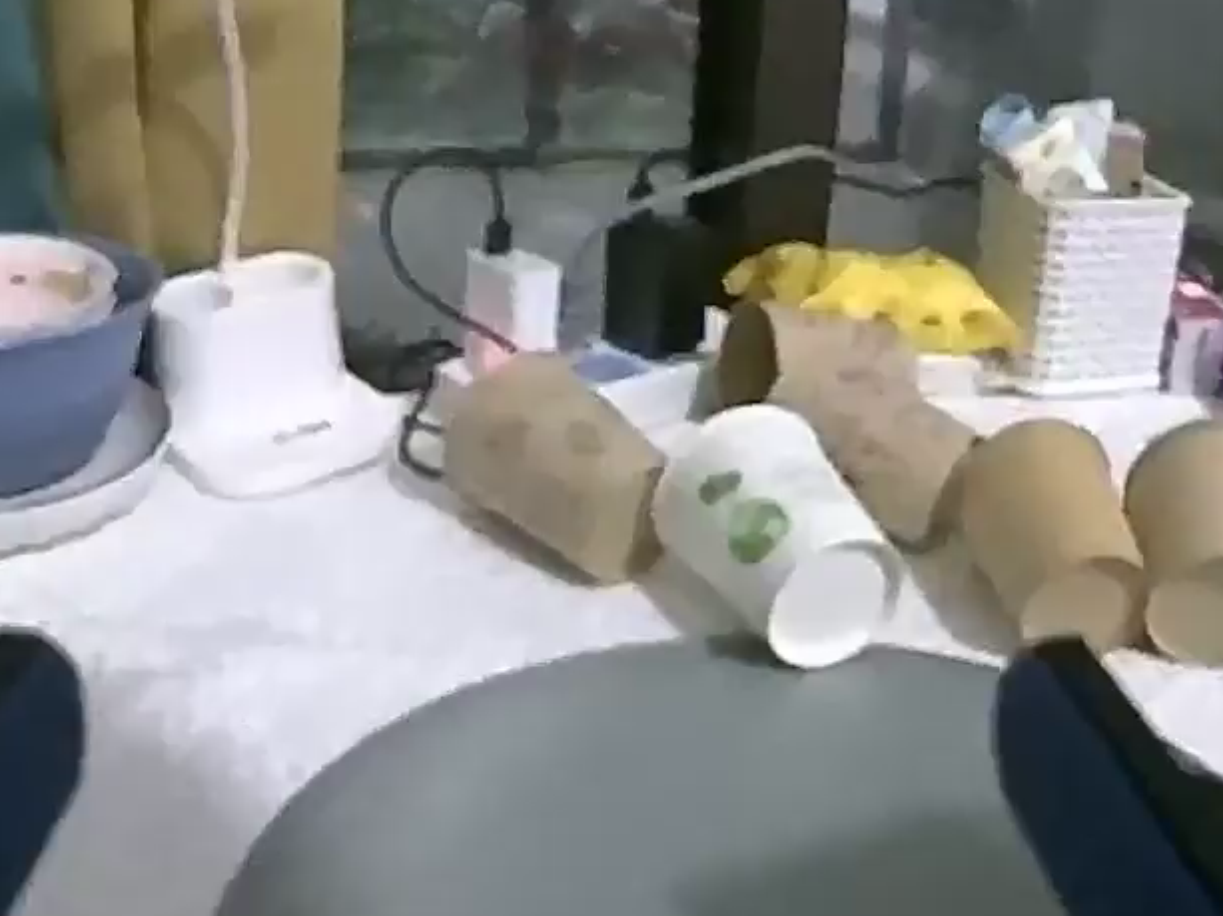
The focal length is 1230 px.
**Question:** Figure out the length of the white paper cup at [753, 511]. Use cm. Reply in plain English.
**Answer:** Roughly 10.1 centimeters.

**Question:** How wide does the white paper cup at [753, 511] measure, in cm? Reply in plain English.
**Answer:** The white paper cup at [753, 511]: about 5.9 centimeters.

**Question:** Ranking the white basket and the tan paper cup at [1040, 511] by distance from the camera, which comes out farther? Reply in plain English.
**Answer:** The white basket, it's more distant.

